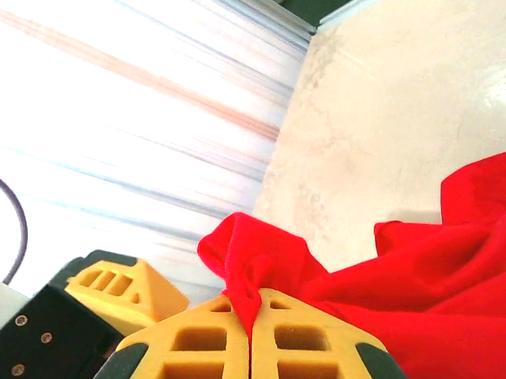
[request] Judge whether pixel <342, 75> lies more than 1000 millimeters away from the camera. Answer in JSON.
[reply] {"estimate": false}
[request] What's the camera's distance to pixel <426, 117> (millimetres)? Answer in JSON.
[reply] {"estimate_mm": 383}
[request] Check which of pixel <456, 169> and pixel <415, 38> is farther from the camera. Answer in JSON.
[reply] {"estimate": "pixel <415, 38>"}
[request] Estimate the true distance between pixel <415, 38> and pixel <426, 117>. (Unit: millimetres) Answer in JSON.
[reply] {"estimate_mm": 133}
